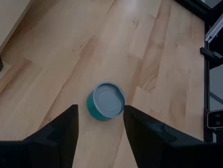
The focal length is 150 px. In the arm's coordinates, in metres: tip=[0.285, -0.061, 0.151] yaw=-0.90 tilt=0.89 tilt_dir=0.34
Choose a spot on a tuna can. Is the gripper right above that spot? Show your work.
Tuna can: pixel (107, 101)
Going straight down, the gripper lands at: (58, 141)
Gap right in the picture ≈ 0.074 m
Gap up in the picture ≈ 0.069 m
Picture right, in the arm's axes = (cos(yaw), sin(yaw)) = (cos(-0.90), sin(-0.90)) = (0.622, -0.783)
Picture up, in the arm's axes = (-sin(yaw), cos(yaw)) = (0.783, 0.622)
Move = gap right · picture right + gap up · picture up = 0.074 · (0.622, -0.783) + 0.069 · (0.783, 0.622) = (0.100, -0.015) m
New position = tip + move = (0.285, -0.061) + (0.100, -0.015) = (0.385, -0.076) m
Length of the move = √(0.100² + (-0.015)²) = 0.101 m
Lined up (within 0.02 m)? 0.101 ≥ 0.02, so no
